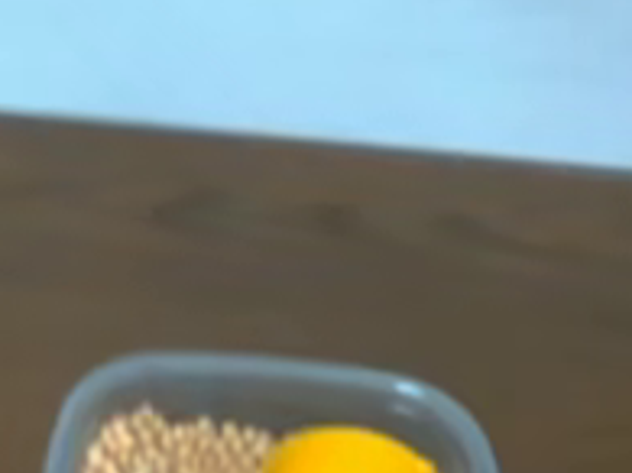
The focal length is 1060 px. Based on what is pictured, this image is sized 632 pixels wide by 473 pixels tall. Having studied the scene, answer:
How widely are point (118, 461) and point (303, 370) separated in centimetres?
7.8

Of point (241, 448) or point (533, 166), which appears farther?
point (533, 166)

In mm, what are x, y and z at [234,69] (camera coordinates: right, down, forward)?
(-50, -101, 642)

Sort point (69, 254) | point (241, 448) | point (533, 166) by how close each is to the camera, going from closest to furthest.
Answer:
point (241, 448)
point (69, 254)
point (533, 166)

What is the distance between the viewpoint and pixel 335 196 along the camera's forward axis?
2.066ft

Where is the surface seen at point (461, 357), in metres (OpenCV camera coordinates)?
(0.072, 0.061, 0.535)

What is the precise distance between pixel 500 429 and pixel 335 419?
0.12 meters

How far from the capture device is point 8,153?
609mm

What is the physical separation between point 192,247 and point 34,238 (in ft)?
0.28

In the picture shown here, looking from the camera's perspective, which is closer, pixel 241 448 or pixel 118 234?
pixel 241 448

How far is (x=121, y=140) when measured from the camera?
2.101ft

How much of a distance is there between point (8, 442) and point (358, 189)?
278 millimetres

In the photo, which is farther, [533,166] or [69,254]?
[533,166]

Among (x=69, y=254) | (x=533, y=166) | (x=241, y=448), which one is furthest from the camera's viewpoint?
(x=533, y=166)

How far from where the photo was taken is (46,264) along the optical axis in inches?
21.22

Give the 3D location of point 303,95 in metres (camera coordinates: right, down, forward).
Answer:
(-0.009, -0.087, 0.657)

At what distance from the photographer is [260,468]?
1.318ft

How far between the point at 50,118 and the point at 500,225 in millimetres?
283

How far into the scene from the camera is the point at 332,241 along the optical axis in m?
0.59

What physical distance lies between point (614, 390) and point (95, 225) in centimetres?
28.4

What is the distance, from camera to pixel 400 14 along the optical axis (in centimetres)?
63.3

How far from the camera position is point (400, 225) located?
2.024ft

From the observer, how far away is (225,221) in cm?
59.1
